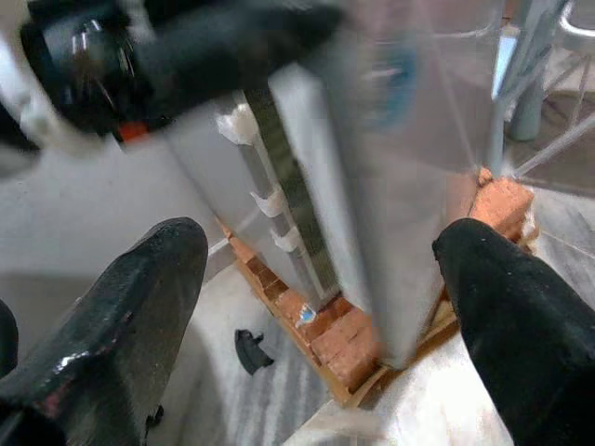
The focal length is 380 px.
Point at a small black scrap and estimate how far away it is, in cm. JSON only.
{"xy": [249, 350], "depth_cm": 89.6}
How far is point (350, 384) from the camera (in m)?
0.731
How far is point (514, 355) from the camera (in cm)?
6.9
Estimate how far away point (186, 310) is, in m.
0.088
